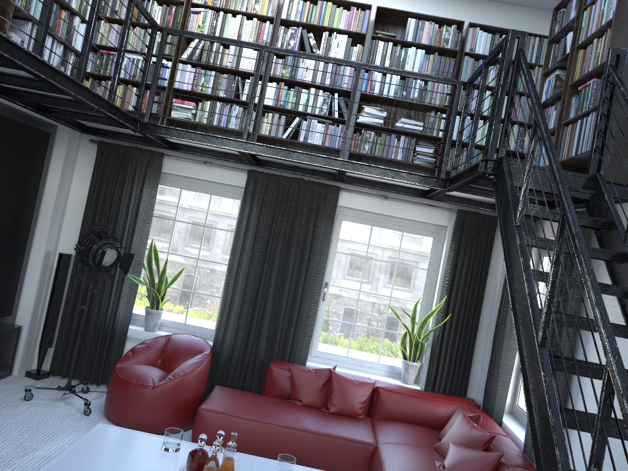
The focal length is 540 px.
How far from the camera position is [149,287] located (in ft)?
17.2

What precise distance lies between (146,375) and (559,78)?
13.7 ft

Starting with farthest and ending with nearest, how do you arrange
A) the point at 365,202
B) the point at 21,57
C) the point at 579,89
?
the point at 365,202 → the point at 579,89 → the point at 21,57

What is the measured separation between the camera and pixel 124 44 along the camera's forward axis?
159 inches

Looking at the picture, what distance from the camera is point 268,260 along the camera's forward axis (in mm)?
5337

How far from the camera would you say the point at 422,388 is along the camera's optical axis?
5.32 meters

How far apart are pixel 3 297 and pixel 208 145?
2.39 m

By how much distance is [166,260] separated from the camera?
16.9 feet

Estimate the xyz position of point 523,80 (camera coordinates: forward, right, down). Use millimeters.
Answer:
(5176, 1995, -1273)

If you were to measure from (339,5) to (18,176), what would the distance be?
340 cm

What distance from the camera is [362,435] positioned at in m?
4.37

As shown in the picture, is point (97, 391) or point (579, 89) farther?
point (97, 391)

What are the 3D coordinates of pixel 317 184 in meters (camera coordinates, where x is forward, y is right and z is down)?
(5.35, 0.03, -0.28)

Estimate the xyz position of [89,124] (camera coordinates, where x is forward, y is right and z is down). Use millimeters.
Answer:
(5364, -2219, -878)

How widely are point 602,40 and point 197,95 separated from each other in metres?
3.53

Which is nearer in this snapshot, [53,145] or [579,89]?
[579,89]

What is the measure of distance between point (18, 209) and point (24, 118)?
2.72 ft

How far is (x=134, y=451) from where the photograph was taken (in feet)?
11.7

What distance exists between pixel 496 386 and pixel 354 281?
1644mm

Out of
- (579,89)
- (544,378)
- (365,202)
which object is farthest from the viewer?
(365,202)

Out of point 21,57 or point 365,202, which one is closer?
point 21,57

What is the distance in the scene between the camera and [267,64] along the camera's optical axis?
17.4 ft

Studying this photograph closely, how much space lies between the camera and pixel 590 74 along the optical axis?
3686mm
